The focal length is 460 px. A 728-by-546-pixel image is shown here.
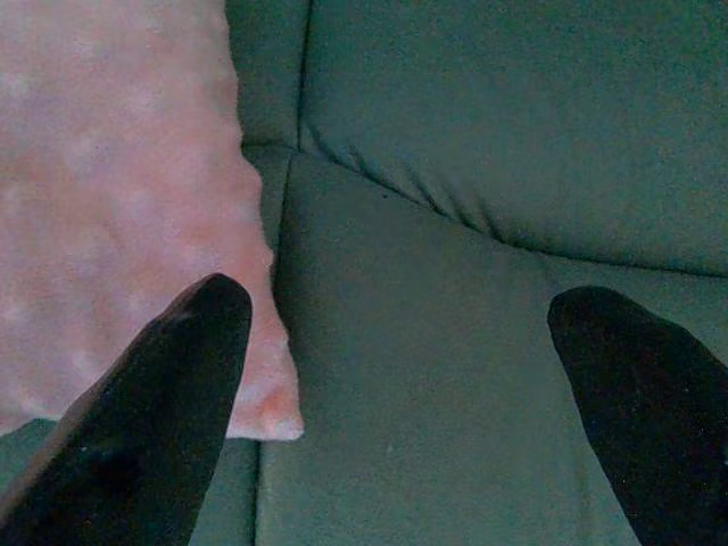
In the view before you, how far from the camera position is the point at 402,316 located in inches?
10.28

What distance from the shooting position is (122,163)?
165 mm

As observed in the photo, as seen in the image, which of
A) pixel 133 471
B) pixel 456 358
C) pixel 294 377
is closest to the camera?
pixel 133 471

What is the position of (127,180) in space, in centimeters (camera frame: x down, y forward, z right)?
(-3.2, 16.4, -8.5)

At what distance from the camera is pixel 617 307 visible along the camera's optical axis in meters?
0.086

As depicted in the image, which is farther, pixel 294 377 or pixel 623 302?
pixel 294 377

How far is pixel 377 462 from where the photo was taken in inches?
8.97

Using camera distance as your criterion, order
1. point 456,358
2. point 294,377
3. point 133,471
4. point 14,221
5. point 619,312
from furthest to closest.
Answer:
point 456,358
point 294,377
point 14,221
point 619,312
point 133,471

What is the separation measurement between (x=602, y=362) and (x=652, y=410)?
1.4cm

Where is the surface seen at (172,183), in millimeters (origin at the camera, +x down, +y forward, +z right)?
(-31, 168, -71)

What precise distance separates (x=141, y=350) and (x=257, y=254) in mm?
121

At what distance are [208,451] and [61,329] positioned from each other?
96 millimetres

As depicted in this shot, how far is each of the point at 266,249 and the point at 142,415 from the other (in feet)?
0.478

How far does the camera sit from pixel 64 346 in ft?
0.470

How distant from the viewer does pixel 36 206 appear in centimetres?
15.0

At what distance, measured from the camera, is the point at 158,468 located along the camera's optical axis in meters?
0.061

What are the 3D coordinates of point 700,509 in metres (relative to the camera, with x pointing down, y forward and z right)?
(0.032, 0.063, 0.045)

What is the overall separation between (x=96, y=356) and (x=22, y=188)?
2.39 inches

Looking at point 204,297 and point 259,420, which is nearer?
point 204,297

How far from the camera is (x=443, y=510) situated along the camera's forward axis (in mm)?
229

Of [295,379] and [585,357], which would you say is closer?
[585,357]

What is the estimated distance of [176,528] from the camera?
0.218ft
